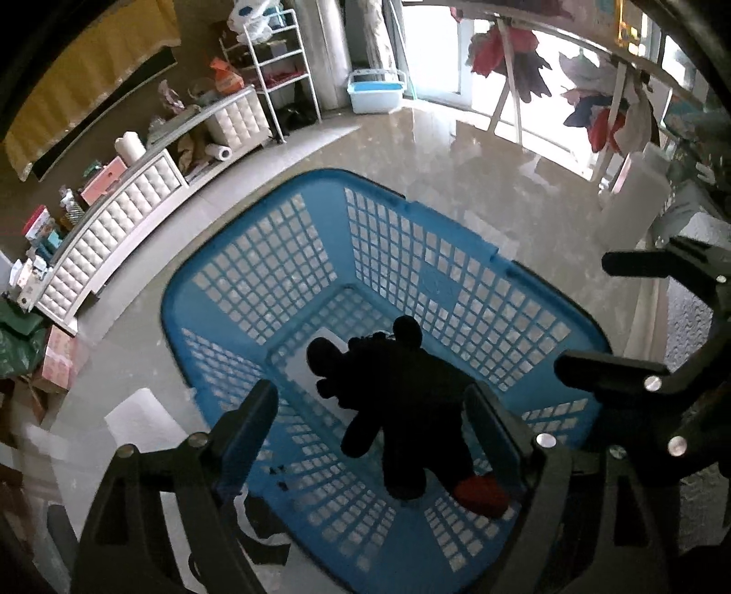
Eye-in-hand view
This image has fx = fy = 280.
**Question:** Depth ordering question: pixel (x=183, y=119) in front of the black plush toy at pixel (x=402, y=393) relative to the camera?
**Answer:** no

**Question:** closer one? the blue lattice laundry basket at pixel (x=283, y=256) / pixel (x=254, y=235)
Use a full sentence.
**Answer:** In the comparison between the blue lattice laundry basket at pixel (x=283, y=256) and pixel (x=254, y=235), the closer to the camera is pixel (x=254, y=235).

**Question:** What's the depth of pixel (x=472, y=287) in this frame, in meters? Use a full sentence.
**Answer:** In this image, the depth of pixel (x=472, y=287) is roughly 0.175 m.

**Question:** Of pixel (x=162, y=270) and pixel (x=369, y=533), which lies nearer to the camera? Use a full sentence.
**Answer:** Of pixel (x=162, y=270) and pixel (x=369, y=533), the lower depth value goes to pixel (x=369, y=533).

**Question:** Depth estimate for pixel (x=381, y=440), please. I need it in meters. Use a full sentence.
**Answer:** The distance from the camera to pixel (x=381, y=440) is 0.218 m.

**Question:** Where along the depth axis is pixel (x=273, y=485), counting from the camera, in meters? Use a full sentence.
**Answer:** The image puts pixel (x=273, y=485) at a depth of 0.106 m.

